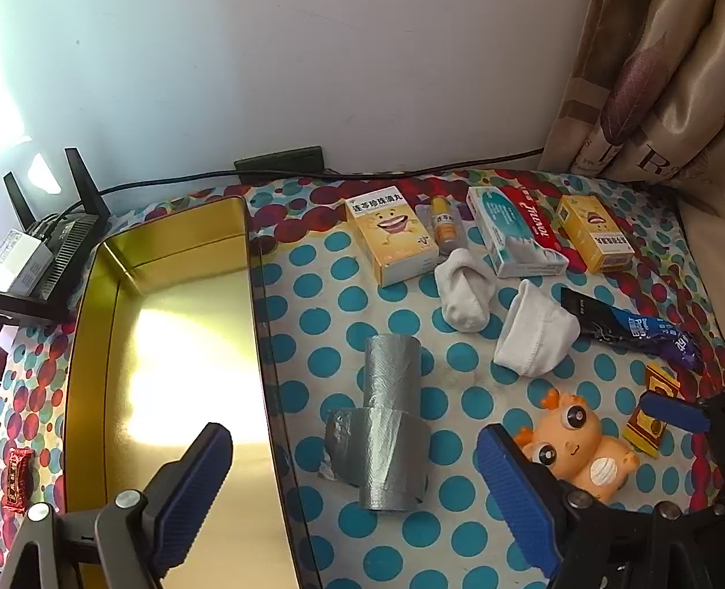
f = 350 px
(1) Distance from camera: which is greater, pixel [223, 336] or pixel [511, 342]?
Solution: pixel [223, 336]
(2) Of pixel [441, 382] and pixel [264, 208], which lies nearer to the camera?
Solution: pixel [441, 382]
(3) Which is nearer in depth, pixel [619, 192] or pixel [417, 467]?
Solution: pixel [417, 467]
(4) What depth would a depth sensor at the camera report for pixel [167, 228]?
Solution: 284 millimeters
